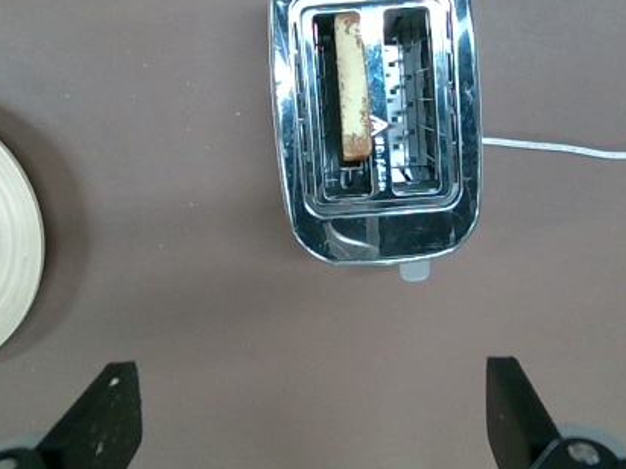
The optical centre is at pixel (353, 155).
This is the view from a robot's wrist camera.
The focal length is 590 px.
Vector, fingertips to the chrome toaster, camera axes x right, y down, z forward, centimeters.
[2.6, -0.3, 28.6]

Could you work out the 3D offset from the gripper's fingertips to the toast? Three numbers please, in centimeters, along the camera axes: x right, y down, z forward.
[0.9, -10.9, 24.8]

